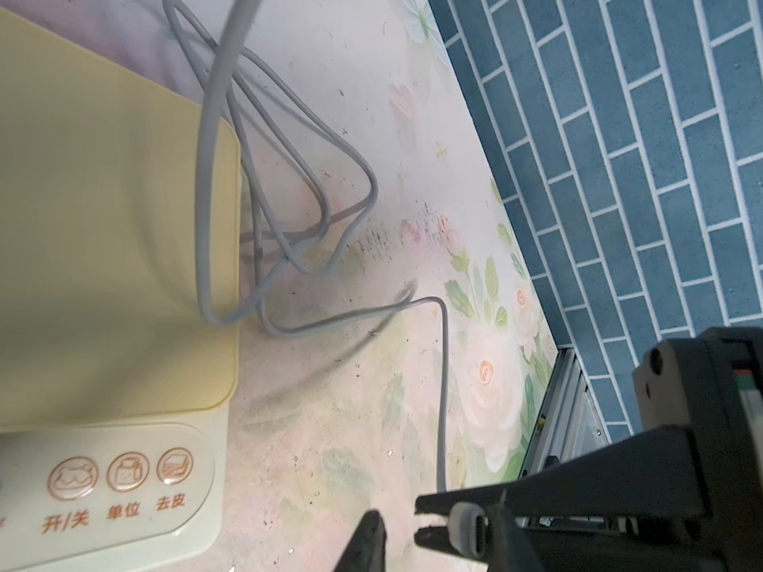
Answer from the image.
**Question:** If the end effector should aim straight at the yellow scale located at (47, 226), what in-plane move is needed? Use a full sentence.
**Answer:** To aim the arm at the yellow scale located at (47, 226), jog it 12.8 cm to the left and 5.0 cm up.

**Question:** how far forward must the claw go to be level with the yellow scale located at (47, 226)
Use a full sentence.
**Answer:** Along where the gripper points, the separation between its tips and the yellow scale located at (47, 226) is 6.1 cm.

